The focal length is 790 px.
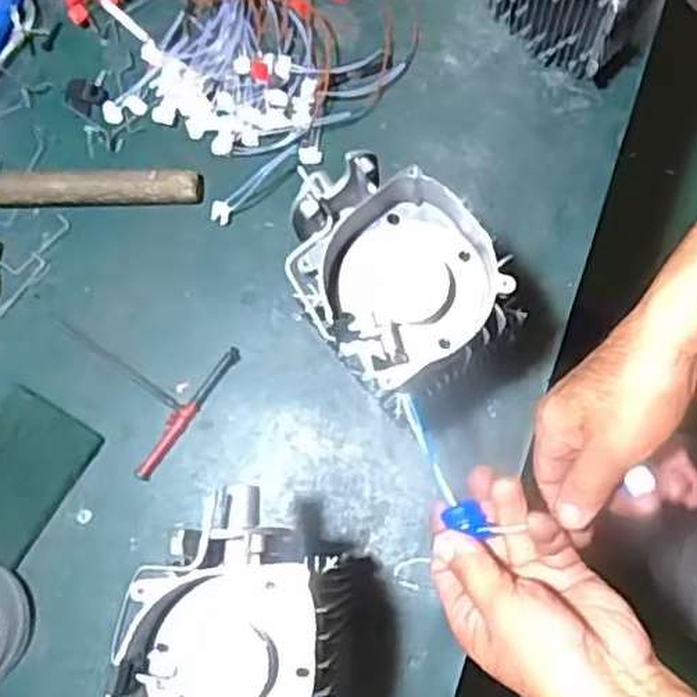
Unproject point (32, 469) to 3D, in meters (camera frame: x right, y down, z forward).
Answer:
(-0.255, 0.099, 0.679)

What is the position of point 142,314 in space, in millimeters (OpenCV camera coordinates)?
(-176, -30, 711)

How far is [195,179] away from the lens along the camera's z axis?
703 millimetres

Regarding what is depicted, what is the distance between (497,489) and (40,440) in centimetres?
40.0

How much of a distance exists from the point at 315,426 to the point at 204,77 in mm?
328

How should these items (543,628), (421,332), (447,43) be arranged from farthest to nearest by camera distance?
(447,43) > (421,332) > (543,628)

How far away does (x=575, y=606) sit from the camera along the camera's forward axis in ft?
1.407

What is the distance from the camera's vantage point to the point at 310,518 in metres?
0.659

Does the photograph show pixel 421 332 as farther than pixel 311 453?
No

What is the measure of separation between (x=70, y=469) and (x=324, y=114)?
375mm

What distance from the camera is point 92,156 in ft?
2.402

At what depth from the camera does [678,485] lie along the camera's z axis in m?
0.435

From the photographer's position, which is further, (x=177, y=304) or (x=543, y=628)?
(x=177, y=304)

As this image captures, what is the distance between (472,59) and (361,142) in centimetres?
13.1

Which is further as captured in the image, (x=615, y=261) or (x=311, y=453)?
(x=615, y=261)

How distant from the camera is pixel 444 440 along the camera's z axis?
2.221 ft

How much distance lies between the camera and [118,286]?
71.7cm

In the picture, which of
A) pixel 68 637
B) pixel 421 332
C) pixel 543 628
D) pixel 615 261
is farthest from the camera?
pixel 615 261

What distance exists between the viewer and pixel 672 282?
14.53 inches

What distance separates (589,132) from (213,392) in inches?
16.13

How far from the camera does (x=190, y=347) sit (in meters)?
0.697

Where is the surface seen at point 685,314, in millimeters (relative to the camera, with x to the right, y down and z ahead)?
(165, -17, 370)

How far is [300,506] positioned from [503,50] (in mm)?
451
